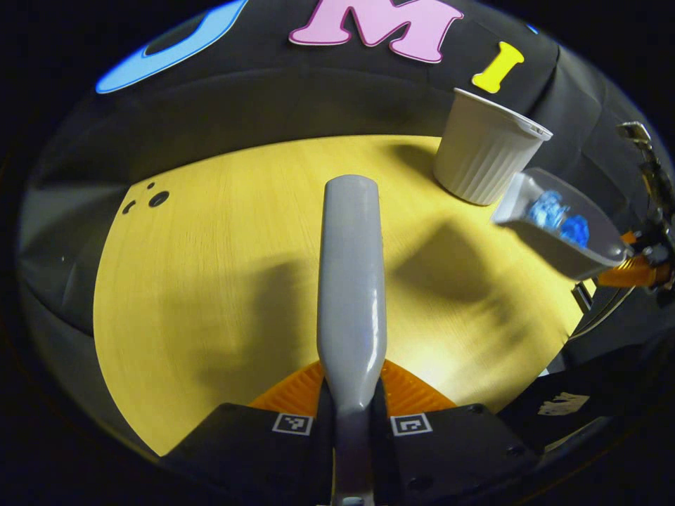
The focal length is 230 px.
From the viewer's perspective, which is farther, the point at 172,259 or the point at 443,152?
the point at 443,152

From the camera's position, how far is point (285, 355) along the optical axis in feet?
0.639

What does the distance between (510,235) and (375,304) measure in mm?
393

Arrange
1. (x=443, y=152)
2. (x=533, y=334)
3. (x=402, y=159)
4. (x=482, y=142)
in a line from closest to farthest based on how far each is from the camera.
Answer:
(x=533, y=334), (x=482, y=142), (x=443, y=152), (x=402, y=159)

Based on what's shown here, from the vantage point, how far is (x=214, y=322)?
0.206 meters

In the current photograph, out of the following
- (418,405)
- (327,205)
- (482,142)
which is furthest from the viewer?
(482,142)

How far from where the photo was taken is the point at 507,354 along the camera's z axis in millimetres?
196

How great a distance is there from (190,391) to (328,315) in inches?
8.09

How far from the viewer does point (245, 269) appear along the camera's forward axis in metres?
0.250

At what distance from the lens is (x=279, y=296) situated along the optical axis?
23.4cm

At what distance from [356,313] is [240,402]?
0.178 m

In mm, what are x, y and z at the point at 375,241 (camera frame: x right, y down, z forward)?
(20, -7, 114)

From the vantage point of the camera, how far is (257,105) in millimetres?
343

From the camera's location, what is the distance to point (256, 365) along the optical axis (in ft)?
0.606

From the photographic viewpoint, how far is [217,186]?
346mm

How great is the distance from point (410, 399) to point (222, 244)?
0.918 feet

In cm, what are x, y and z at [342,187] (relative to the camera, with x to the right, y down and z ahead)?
(0.3, -4.3, 12.5)

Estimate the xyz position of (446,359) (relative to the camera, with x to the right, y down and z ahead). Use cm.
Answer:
(11.6, 13.2, 19.8)

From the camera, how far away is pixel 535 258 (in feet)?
0.995

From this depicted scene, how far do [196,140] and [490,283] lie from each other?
613mm

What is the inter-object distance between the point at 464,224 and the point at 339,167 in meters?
0.256

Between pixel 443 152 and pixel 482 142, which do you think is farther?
pixel 443 152

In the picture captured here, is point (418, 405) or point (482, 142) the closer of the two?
point (418, 405)
